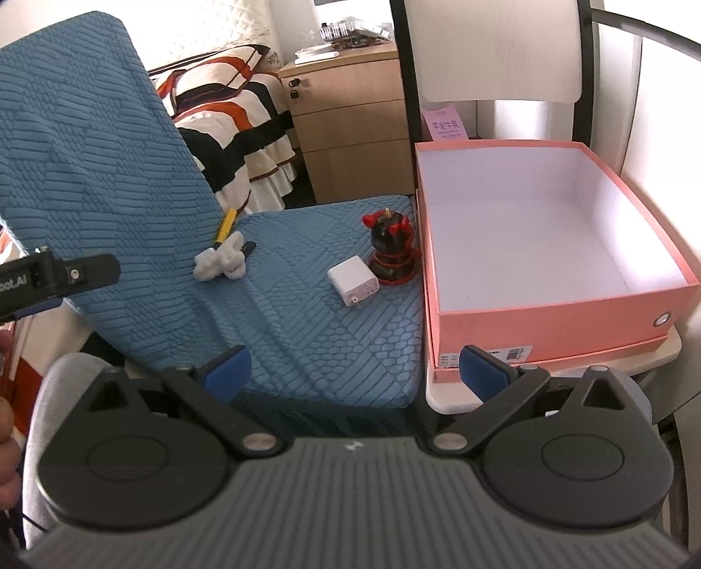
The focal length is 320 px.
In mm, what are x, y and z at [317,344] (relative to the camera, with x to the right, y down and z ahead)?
(-51, 92, 396)

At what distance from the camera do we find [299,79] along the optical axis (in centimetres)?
90.7

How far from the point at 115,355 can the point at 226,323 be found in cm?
18.4

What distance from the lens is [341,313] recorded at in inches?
16.59

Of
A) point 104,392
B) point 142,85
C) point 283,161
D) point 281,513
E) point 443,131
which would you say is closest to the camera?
point 281,513

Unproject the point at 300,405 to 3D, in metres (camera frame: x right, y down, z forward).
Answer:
(-0.069, 0.161, 0.357)

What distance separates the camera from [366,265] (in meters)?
0.469

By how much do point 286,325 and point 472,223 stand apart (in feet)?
1.081

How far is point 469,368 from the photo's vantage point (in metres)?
0.113

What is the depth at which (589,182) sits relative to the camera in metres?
0.435

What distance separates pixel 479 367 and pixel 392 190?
1.183 metres

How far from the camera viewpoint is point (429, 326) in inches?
13.41

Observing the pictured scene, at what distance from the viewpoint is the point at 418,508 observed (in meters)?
0.039

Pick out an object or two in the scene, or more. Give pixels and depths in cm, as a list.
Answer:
- blue quilted seat cover (315, 315): 42.8 cm
- yellow pen-like stick (225, 225): 60.5 cm
- black-and-red rounded figurine (390, 254): 42.6 cm
- salmon-pink box (543, 315): 23.8 cm
- smooth white charger (354, 279): 42.0 cm

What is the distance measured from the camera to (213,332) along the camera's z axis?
0.439 meters

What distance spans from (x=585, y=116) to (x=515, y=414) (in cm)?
60.2

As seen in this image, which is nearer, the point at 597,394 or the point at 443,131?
the point at 597,394

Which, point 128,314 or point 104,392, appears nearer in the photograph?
point 104,392
